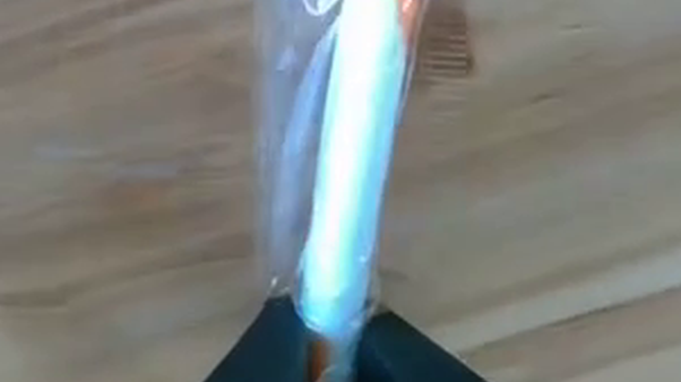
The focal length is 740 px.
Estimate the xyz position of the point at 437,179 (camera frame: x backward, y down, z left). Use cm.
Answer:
(-10.2, -0.1, -1.3)

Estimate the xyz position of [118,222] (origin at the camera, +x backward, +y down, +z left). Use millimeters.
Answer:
(-93, 4, 29)

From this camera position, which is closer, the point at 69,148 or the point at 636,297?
the point at 69,148

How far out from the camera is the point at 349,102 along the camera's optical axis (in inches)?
3.66

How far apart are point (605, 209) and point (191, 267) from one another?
60 millimetres

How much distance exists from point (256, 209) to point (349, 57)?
0.076ft

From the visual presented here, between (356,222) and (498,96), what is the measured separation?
25mm

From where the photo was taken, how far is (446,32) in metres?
0.093

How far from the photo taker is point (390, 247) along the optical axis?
104 mm

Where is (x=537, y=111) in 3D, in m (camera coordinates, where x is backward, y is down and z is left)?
(-0.101, -0.010, -0.026)

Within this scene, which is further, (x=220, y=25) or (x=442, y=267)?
(x=442, y=267)

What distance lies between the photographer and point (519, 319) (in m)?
0.115

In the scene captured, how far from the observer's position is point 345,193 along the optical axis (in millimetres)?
97

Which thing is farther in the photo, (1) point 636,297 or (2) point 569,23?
(1) point 636,297

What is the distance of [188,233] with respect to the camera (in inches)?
3.80

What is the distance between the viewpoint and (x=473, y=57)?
9.5 cm

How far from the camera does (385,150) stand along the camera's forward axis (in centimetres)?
9.7

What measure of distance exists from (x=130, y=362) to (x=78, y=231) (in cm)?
2.2

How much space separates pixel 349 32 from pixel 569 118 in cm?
3.3

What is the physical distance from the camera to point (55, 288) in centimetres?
9.5
